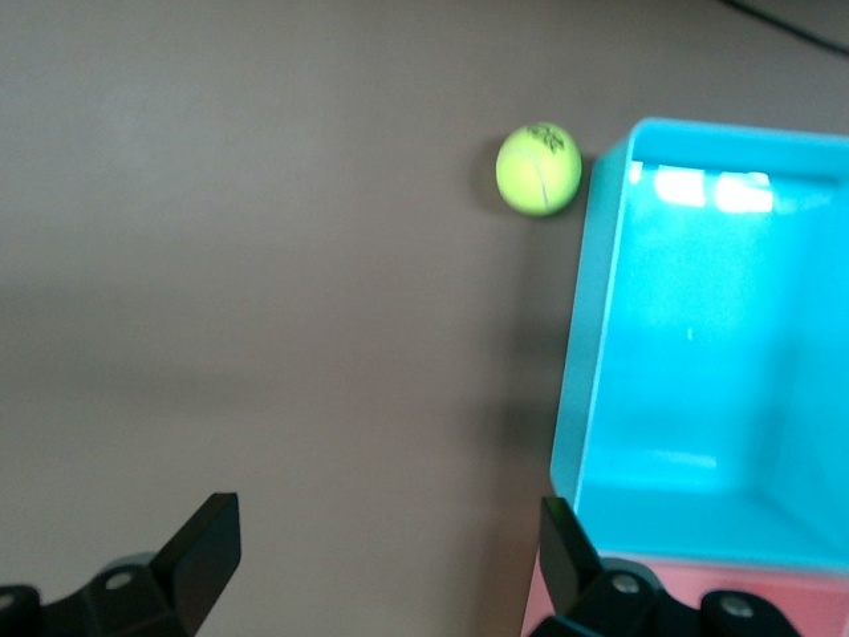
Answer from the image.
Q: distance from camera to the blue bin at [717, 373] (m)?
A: 0.482 meters.
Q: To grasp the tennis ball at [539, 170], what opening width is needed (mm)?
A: 68 millimeters.
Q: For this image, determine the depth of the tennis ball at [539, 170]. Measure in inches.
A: 15.2 inches.
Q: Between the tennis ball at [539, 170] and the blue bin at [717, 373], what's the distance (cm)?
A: 26.8 centimeters.
